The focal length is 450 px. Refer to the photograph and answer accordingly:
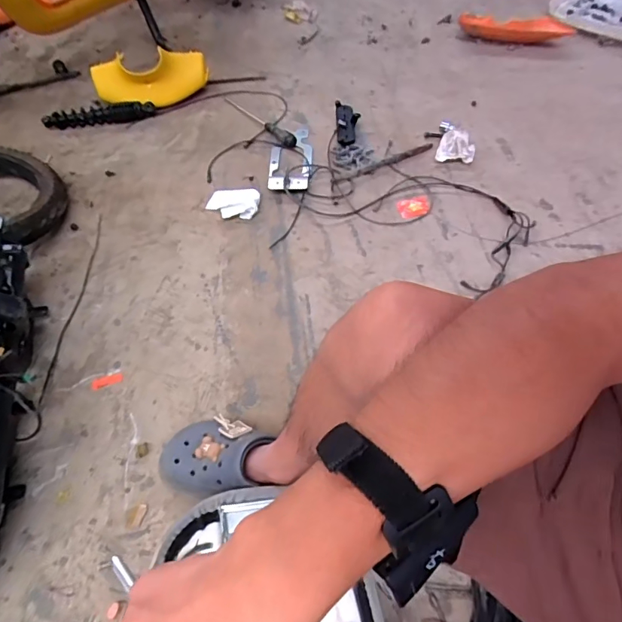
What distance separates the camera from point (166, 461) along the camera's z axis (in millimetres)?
652

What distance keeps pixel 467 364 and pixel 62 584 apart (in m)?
0.663

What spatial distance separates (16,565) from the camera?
0.619 meters

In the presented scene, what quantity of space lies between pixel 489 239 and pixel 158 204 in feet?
2.421

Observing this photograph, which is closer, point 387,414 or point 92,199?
point 387,414

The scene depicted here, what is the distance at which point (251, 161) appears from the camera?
1087mm

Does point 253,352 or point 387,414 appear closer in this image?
point 387,414

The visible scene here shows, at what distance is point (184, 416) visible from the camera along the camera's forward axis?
0.734 metres

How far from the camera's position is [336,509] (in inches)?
8.05

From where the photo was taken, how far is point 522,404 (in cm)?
21.2

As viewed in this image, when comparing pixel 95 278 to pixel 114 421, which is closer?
pixel 114 421

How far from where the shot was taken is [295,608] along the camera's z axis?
0.194 m

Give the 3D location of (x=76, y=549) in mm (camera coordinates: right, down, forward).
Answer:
(-329, 334, 629)

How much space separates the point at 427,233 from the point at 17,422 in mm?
834

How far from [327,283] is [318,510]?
27.09 inches

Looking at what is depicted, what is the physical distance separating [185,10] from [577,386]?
1.793m

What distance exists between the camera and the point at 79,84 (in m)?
1.294

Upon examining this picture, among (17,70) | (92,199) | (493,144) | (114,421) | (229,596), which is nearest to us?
(229,596)

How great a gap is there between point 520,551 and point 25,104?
1.526 m

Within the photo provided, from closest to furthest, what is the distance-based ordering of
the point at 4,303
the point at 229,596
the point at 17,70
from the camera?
the point at 229,596
the point at 4,303
the point at 17,70

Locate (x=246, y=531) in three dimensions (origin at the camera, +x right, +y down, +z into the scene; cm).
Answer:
(-3.1, 10.6, 21.6)

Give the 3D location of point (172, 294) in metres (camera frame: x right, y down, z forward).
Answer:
(-0.270, -0.033, 0.875)

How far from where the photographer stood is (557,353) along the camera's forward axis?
213 millimetres
